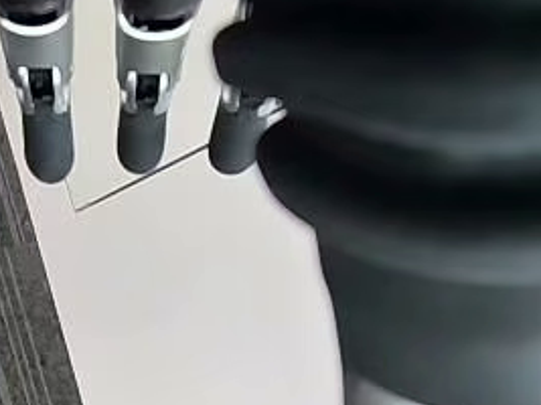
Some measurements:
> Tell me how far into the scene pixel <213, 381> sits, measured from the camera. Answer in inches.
About 23.2 inches from the camera.
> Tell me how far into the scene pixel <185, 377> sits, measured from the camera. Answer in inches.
About 24.2 inches from the camera.
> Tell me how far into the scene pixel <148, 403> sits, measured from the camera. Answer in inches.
About 25.8 inches from the camera.
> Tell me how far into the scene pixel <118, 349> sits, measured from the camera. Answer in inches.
About 26.7 inches from the camera.
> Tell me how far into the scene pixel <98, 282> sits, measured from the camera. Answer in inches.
About 27.1 inches from the camera.
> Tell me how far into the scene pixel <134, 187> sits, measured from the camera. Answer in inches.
About 24.8 inches from the camera.
